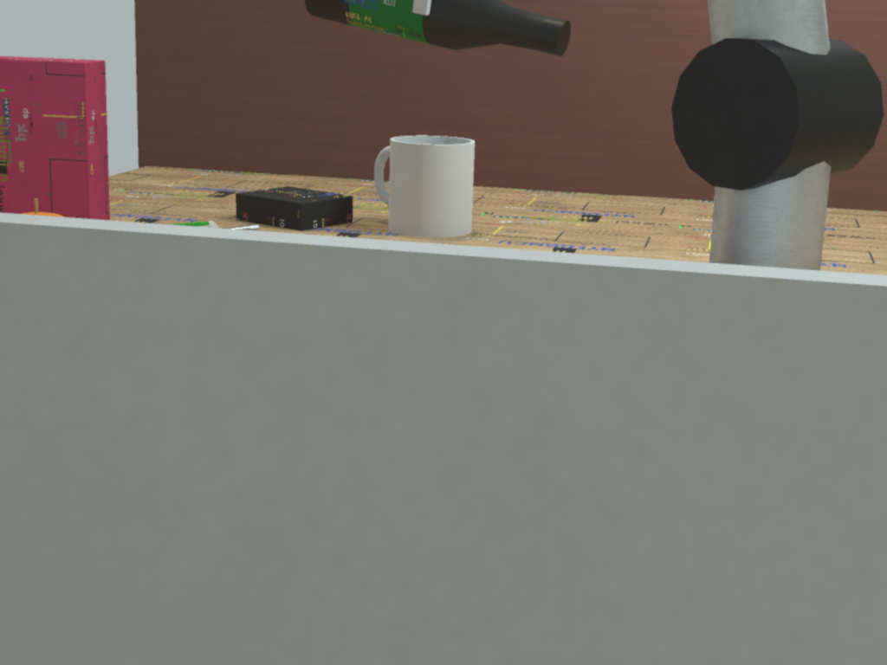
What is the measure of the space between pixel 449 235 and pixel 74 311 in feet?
2.745

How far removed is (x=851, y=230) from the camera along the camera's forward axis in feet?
4.816

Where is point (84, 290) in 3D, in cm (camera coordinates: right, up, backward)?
(-14.0, 1.6, -53.4)

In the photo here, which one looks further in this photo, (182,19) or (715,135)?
(182,19)

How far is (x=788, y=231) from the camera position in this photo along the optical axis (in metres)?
0.931

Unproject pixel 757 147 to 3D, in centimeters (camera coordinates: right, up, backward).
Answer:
(20.7, 12.2, -90.2)

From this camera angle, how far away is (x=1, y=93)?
1.062m

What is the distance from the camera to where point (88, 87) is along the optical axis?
105.3 centimetres

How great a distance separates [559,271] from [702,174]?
1.556ft

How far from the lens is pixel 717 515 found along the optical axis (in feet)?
1.633

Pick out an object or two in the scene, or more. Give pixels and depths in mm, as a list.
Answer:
- bottle [451, 22]: 1137 mm

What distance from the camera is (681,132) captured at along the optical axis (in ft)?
3.095

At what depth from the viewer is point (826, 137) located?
909 mm

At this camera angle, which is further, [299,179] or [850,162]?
[299,179]

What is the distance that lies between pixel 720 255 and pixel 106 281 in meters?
0.538

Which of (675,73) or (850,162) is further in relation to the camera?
(675,73)

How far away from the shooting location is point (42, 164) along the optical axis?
1.069m

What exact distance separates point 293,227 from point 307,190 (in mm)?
89
